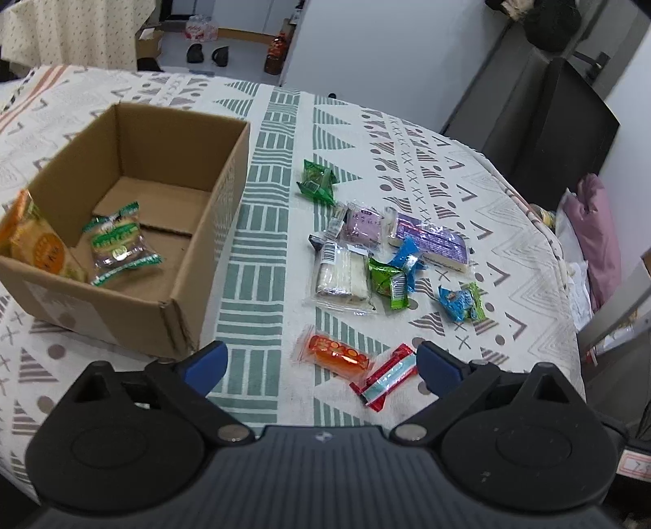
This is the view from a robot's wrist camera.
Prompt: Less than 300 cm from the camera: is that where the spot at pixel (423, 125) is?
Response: yes

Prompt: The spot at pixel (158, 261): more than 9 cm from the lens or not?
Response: yes

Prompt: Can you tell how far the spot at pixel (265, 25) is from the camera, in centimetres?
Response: 189.0 cm

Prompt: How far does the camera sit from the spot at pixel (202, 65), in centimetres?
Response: 149.7 cm

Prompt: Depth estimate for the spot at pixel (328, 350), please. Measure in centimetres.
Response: 23.6 cm

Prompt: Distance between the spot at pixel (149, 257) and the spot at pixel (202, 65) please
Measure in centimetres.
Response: 192.8 cm

